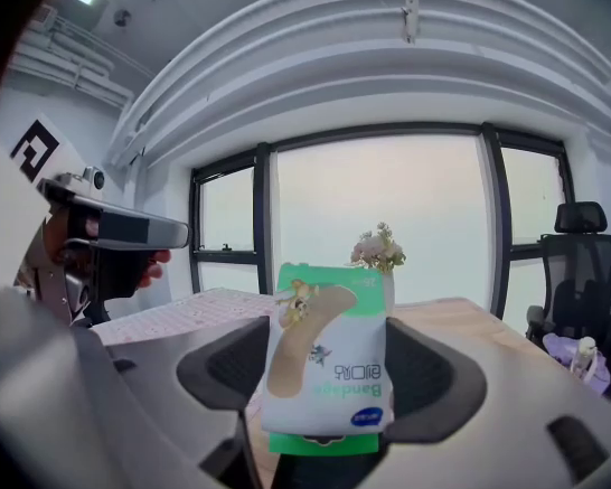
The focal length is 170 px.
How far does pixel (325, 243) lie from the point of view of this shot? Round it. about 120 centimeters
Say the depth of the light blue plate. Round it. no light blue plate in view
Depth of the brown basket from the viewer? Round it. not in view
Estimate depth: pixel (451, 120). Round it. about 71 centimeters
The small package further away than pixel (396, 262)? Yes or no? no
